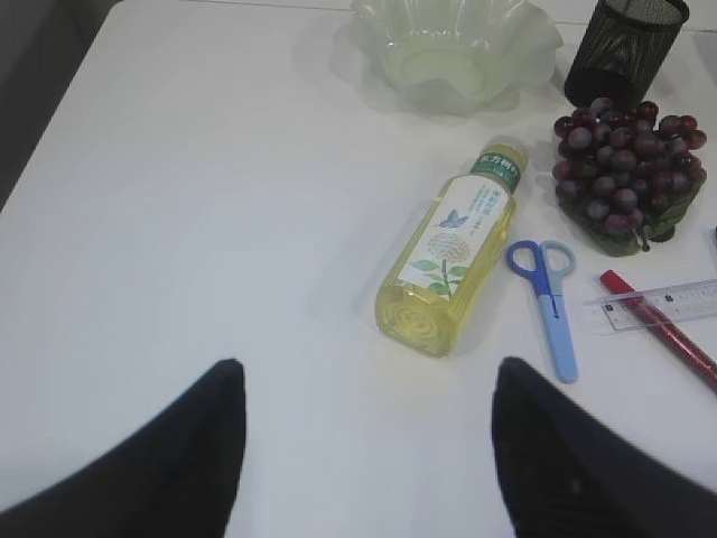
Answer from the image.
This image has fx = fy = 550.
**the bottle located at (452, 260) vs the surface at (624, 52), which is further away
Return JSON.**
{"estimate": "surface at (624, 52)"}

**Work out how far the surface at (457, 314) is from the camera's viewpoint. (in cm) Return JSON.**
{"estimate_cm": 35.3}

**in the picture how much farther away the surface at (399, 135) is than the blue scissors located at (547, 297)
(in cm) Return JSON.**
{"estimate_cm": 12.0}

